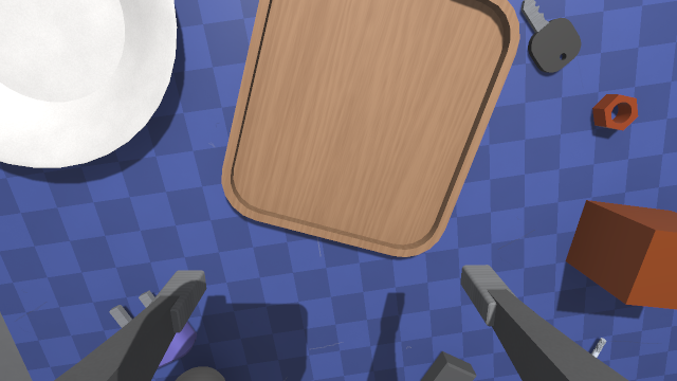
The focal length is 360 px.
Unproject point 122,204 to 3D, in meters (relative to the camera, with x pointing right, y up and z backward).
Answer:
(-0.135, -0.009, -0.227)

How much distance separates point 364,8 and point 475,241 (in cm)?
16.2

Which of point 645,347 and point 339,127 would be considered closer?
point 339,127

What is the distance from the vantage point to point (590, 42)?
21.3 centimetres

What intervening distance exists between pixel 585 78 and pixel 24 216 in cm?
35.4

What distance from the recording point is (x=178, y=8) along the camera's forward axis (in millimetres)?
198

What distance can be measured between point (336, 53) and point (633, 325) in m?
0.291

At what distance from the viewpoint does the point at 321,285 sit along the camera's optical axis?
0.817 ft

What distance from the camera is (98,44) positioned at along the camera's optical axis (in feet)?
0.647

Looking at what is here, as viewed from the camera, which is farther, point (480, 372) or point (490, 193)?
point (480, 372)

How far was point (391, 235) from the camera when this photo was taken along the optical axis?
0.781 feet

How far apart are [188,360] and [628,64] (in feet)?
1.138

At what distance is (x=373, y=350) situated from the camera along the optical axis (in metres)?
0.266

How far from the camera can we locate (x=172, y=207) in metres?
0.229

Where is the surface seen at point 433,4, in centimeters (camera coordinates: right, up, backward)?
(5.2, 10.3, -20.1)

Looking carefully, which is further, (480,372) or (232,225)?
(480,372)

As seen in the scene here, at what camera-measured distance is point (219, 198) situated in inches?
9.00
